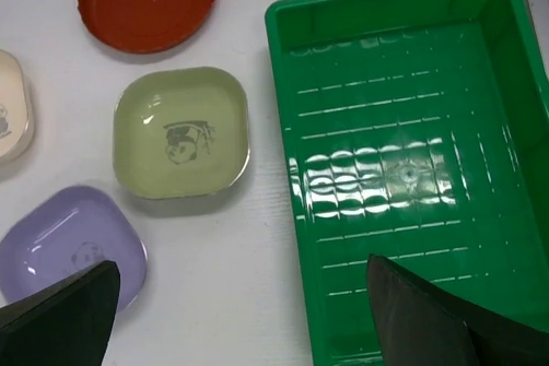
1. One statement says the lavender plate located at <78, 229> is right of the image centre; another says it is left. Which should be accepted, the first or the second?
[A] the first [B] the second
[B] the second
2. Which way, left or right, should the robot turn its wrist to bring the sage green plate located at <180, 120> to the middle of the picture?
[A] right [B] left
[B] left
